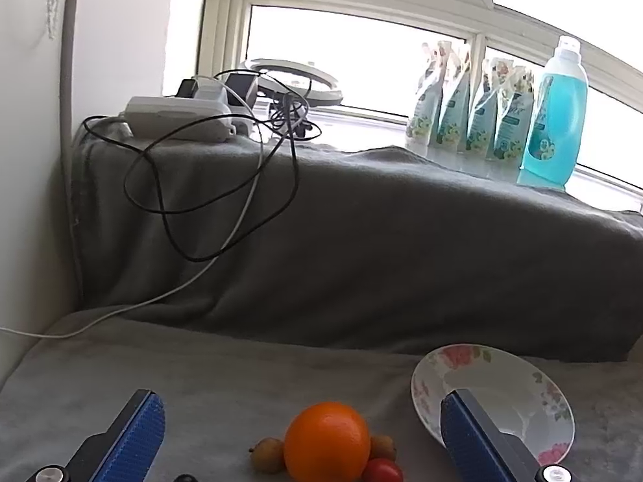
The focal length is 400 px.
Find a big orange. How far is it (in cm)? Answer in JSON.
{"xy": [327, 444], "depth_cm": 26.0}
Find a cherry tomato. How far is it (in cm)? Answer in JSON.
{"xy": [381, 473], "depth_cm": 27.3}
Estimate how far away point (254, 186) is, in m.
0.388
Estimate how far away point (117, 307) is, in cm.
43.4
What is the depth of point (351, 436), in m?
0.266
